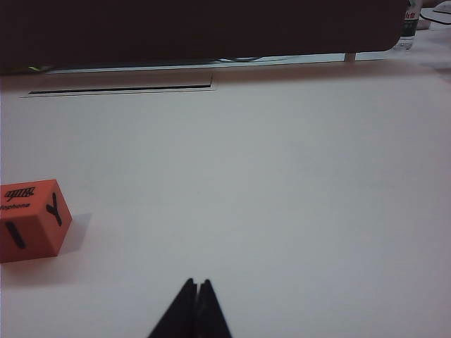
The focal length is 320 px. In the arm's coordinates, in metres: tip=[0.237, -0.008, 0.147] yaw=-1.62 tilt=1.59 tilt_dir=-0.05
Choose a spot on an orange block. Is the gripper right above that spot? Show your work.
Orange block: at (32, 219)
Going straight down, the gripper lands: below the image
Gap right in the image ~ -0.158 m
Gap up in the image ~ 0.140 m
Image right, in the arm's axes = (cos(yaw), sin(yaw)) = (cos(-1.62), sin(-1.62)) = (-0.049, -0.999)
Image up, in the arm's axes = (-sin(yaw), cos(yaw)) = (0.999, -0.049)
Move = gap right * image right + gap up * image up = -0.158 * (-0.049, -0.999) + 0.140 * (0.999, -0.049) = (0.148, 0.151) m
Goal = tip + move = (0.237, -0.008) + (0.148, 0.151) = (0.385, 0.143) m
Length of the move = sqrt(0.148**2 + 0.151**2) = 0.211 m
Lined up (within 0.02 m)? 0.211 >= 0.02, so no
